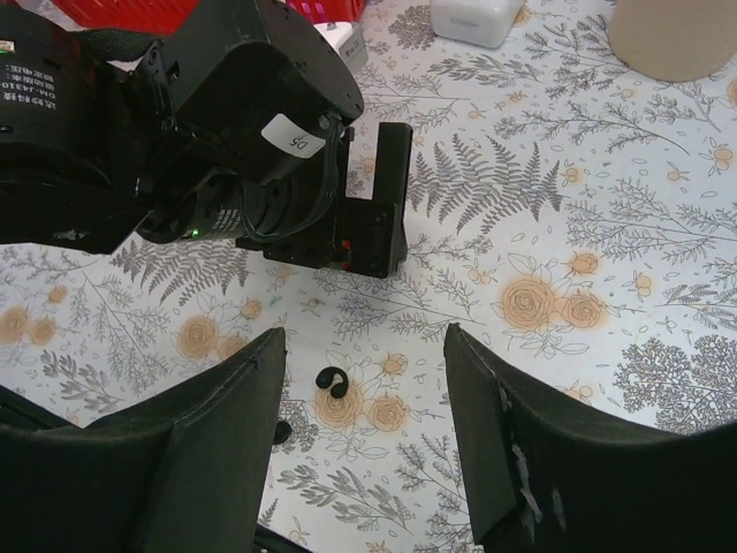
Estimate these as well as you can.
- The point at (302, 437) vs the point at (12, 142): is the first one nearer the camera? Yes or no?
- No
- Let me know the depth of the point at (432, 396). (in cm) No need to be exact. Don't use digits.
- Thirty-five centimetres
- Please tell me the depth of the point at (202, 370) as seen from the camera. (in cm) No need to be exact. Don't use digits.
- Forty centimetres
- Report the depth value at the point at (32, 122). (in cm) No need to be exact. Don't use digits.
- Fifteen centimetres
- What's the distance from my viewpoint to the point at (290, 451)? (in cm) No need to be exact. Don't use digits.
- Thirty-six centimetres
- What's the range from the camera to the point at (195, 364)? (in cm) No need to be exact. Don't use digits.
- Forty centimetres
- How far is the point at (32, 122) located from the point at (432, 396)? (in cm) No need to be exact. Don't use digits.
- Thirty centimetres
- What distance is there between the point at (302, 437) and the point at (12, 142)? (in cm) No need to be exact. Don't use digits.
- Twenty-nine centimetres
